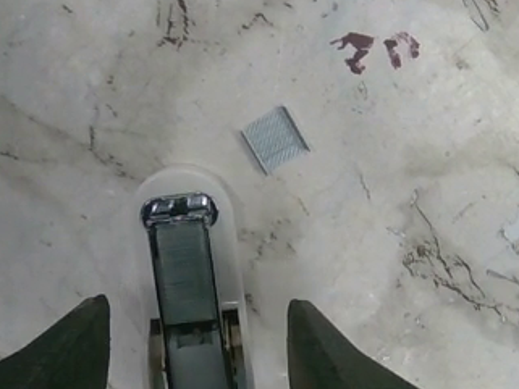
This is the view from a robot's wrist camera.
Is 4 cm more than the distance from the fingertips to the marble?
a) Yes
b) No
b
